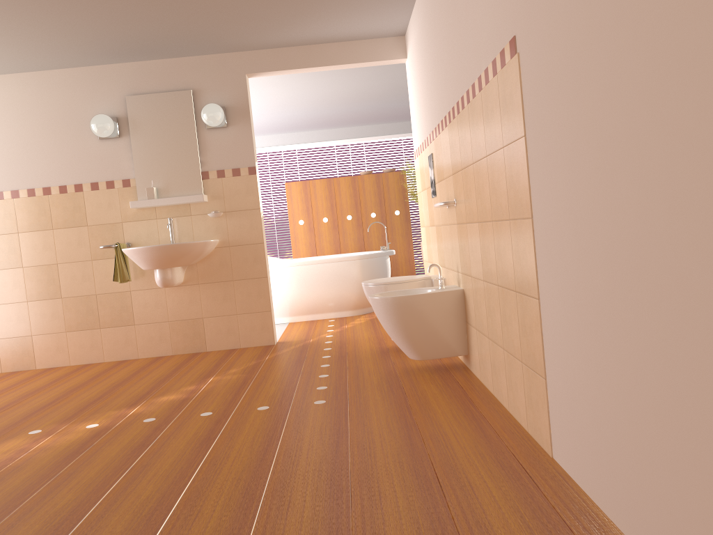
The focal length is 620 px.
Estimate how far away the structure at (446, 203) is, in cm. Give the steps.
Endpoints: (433, 206), (456, 202)
Real size ~ 12.9 cm
Size in pixels = sqrt((456 - 433)**2 + (206 - 202)**2) = 23 px
Distance from the camera = focal length * real size / size in pixels = 620 * 12.9 / 23 = 347.7 cm
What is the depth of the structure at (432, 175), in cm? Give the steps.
Endpoints: (430, 154), (434, 197)
Real size ~ 28.5 cm
Size in pixels = sqrt((434 - 430)**2 + (197 - 154)**2) = 43 px
Distance from the camera = focal length * real size / size in pixels = 620 * 28.5 / 43 = 410.9 cm
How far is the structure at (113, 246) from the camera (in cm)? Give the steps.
Endpoints: (99, 246), (131, 245)
Real size ~ 23.4 cm
Size in pixels = sqrt((131 - 99)**2 + (246 - 245)**2) = 32 px
Distance from the camera = focal length * real size / size in pixels = 620 * 23.4 / 32 = 453.4 cm
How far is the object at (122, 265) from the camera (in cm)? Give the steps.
Endpoints: (119, 243), (118, 282)
Real size ~ 29.2 cm
Size in pixels = sqrt((119 - 118)**2 + (282 - 243)**2) = 39 px
Distance from the camera = focal length * real size / size in pixels = 620 * 29.2 / 39 = 464.2 cm
